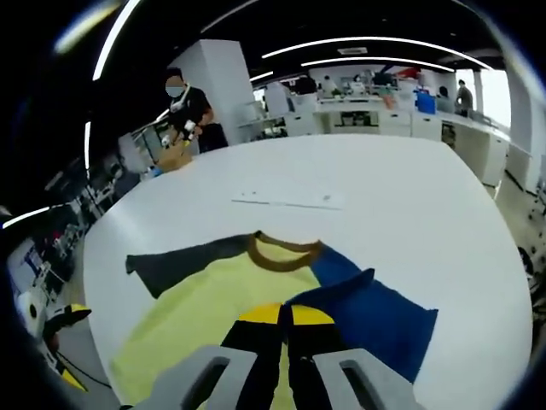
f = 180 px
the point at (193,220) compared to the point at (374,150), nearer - The point at (193,220)
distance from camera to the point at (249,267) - 283 mm
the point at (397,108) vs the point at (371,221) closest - The point at (371,221)
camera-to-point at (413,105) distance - 1280 mm
